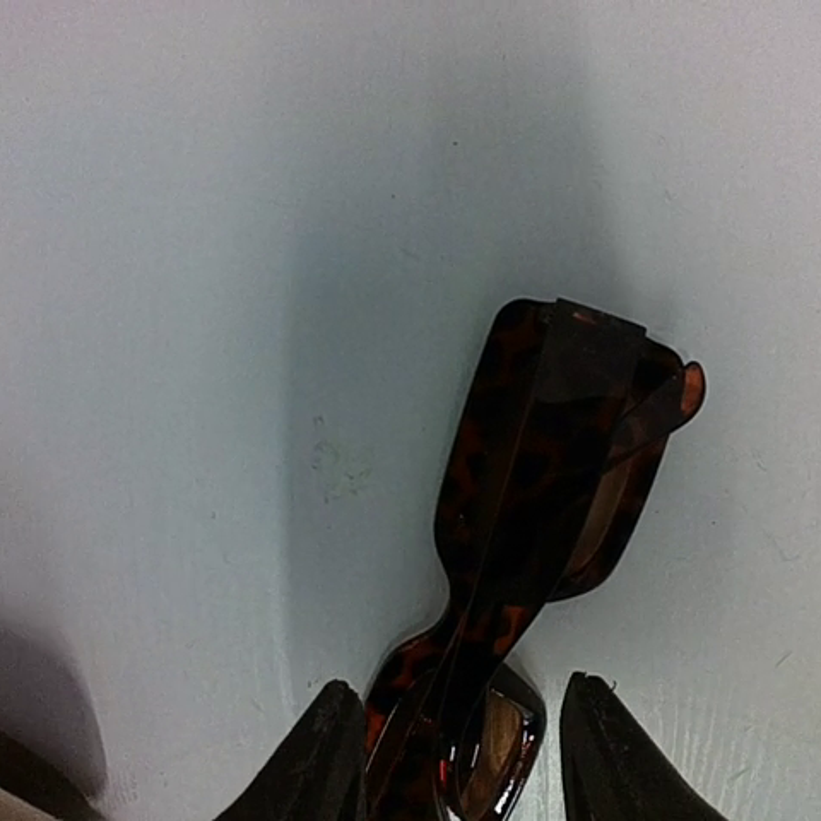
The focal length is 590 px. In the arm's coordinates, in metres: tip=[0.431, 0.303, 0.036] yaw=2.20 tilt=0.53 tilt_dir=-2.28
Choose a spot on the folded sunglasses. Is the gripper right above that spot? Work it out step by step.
Folded sunglasses: at (543, 515)
Going straight down, the gripper lands at: (475, 676)
Error right in the image ≈ 0.013 m
Error up in the image ≈ 0.033 m
Image right, in the arm's axes = (cos(yaw), sin(yaw)) = (cos(2.20), sin(2.20)) = (-0.589, 0.808)
Image up, in the arm's axes = (-sin(yaw), cos(yaw)) = (-0.808, -0.589)
Move = error right * image right + error up * image up = 0.013 * (-0.589, 0.808) + 0.033 * (-0.808, -0.589) = (-0.034, -0.009) m
Goal = tip + move = (0.431, 0.303) + (-0.034, -0.009) = (0.397, 0.294) m
Length of the move = sqrt((-0.034)^2 + (-0.009)^2) = 0.035 m
Lined up (within 0.02 m)? 0.035 >= 0.02, so no
